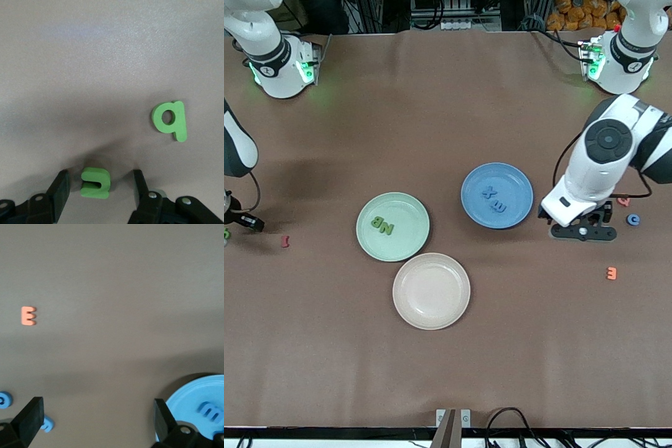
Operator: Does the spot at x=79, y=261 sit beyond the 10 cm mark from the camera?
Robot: Yes.
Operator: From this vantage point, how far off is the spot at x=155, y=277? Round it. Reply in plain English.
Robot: The spot at x=155, y=277 lies at roughly 30 cm from the camera.
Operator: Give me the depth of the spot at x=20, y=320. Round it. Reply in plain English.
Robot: From the look of it, the spot at x=20, y=320 is 33 cm from the camera.
